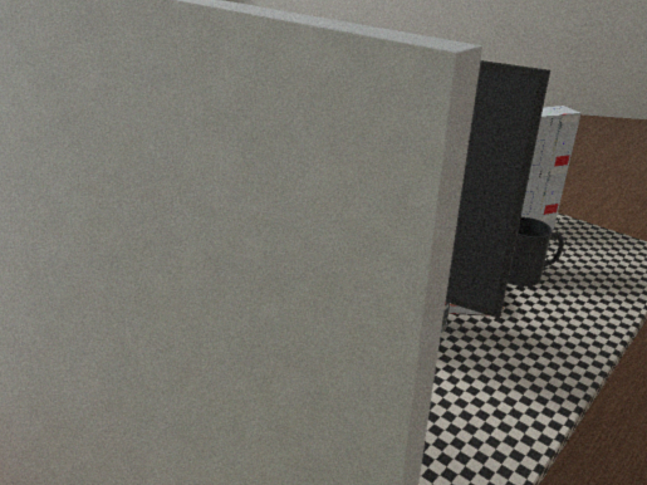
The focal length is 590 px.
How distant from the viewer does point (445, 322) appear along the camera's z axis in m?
0.976

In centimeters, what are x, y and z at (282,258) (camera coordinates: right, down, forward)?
(-2.3, 0.9, 32.4)

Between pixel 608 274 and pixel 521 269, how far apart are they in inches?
8.11

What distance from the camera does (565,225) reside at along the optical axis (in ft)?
4.380

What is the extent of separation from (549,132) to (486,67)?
0.600 meters

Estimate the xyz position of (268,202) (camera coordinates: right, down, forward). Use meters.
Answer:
(-0.029, -0.021, 0.314)

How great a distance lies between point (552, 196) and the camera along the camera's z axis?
1.265 meters

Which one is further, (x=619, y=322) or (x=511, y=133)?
(x=619, y=322)

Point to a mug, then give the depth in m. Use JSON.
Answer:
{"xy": [532, 251], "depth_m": 1.070}

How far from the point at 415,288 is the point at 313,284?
6.7cm

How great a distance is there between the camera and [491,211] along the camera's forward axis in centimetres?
71.6

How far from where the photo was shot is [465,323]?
1005mm

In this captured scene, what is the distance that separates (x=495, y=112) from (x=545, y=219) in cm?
70.2

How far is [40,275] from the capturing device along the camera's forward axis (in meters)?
0.599

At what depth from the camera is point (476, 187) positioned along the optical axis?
0.713 meters

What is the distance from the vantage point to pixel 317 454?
371 mm

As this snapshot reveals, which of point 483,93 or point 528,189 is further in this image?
point 528,189
